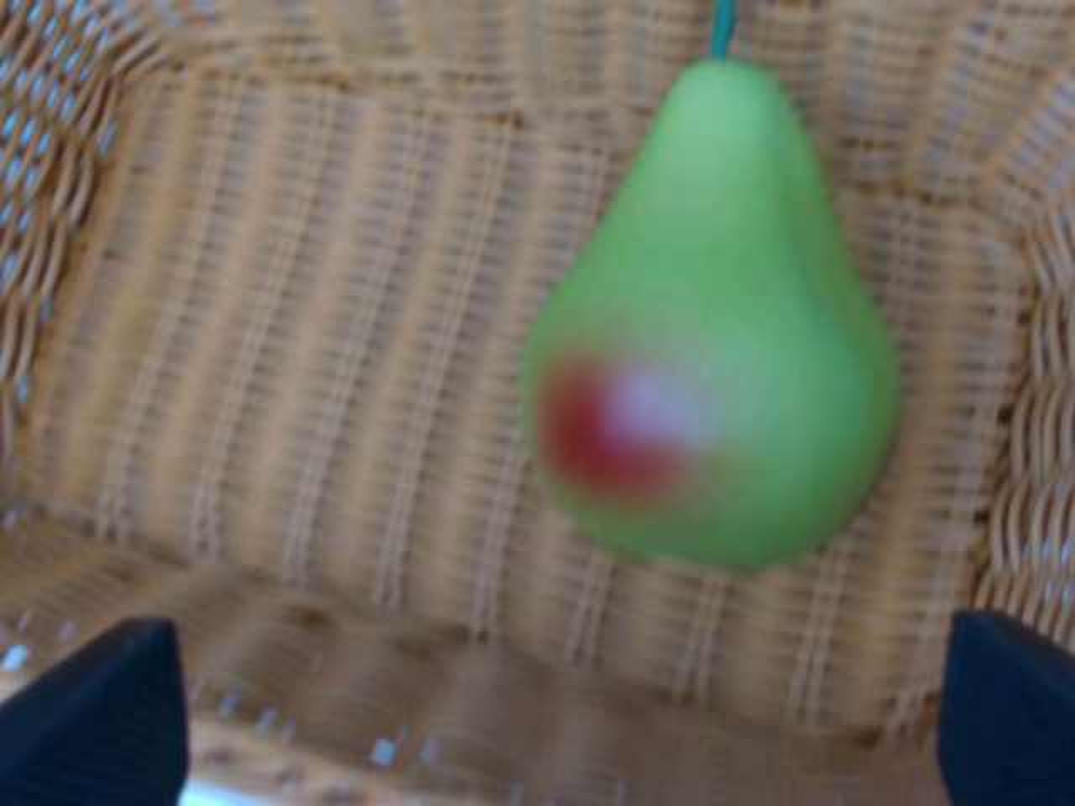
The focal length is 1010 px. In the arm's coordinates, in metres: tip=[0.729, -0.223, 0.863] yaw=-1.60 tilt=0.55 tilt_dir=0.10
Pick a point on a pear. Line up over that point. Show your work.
Pear: pixel (711, 368)
Spot straight below the gripper: (595, 618)
Error right in the image ≈ 0.022 m
Error up in the image ≈ 0.046 m
Image right, in the arm's axes = (cos(yaw), sin(yaw)) = (cos(-1.60), sin(-1.60)) = (-0.029, -1.000)
Image up, in the arm's axes = (-sin(yaw), cos(yaw)) = (1.000, -0.029)
Move = error right × image right + error up × image up = 0.022 × (-0.029, -1.000) + 0.046 × (1.000, -0.029) = (0.045, -0.023) m
New position = tip + move = (0.729, -0.223) + (0.045, -0.023) = (0.774, -0.246) m
Length of the move = √(0.045² + (-0.023)²) = 0.051 m
Lined up before moving (within 0.02 m)? 0.051 ≥ 0.02, so no
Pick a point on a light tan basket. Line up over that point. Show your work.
Light tan basket: pixel (308, 214)
Spot straight below the gripper: (595, 618)
Error right in the image ≈ -0.071 m
Error up in the image ≈ 0.101 m
Image right, in the arm's axes = (cos(yaw), sin(yaw)) = (cos(-1.60), sin(-1.60)) = (-0.029, -1.000)
Image up, in the arm's axes = (-sin(yaw), cos(yaw)) = (1.000, -0.029)
Move = error right × image right + error up × image up = -0.071 × (-0.029, -1.000) + 0.101 × (1.000, -0.029) = (0.103, 0.068) m
New position = tip + move = (0.729, -0.223) + (0.103, 0.068) = (0.832, -0.155) m
Length of the move = √(0.103² + 0.068²) = 0.123 m
Lined up before moving (within 0.02 m)? 0.123 ≥ 0.02, so no
